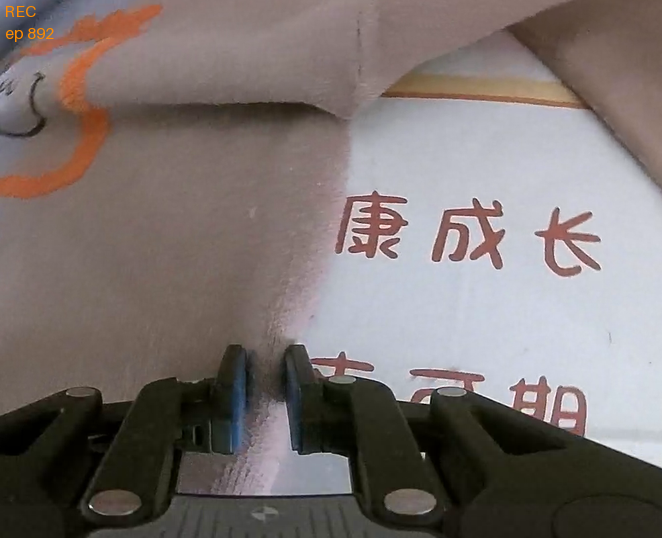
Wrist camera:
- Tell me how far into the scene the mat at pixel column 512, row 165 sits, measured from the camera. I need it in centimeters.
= 18.6
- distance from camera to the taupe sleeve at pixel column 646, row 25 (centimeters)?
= 18.9
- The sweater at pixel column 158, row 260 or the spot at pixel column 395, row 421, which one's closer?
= spot at pixel column 395, row 421
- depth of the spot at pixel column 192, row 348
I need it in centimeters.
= 15.9
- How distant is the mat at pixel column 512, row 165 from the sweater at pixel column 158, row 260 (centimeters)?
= 14.1
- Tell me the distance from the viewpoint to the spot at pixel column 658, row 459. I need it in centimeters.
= 13.4
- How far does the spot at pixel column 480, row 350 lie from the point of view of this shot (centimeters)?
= 16.3
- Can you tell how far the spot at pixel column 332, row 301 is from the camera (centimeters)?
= 18.0
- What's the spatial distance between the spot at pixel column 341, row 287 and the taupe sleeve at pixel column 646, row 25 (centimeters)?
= 19.8
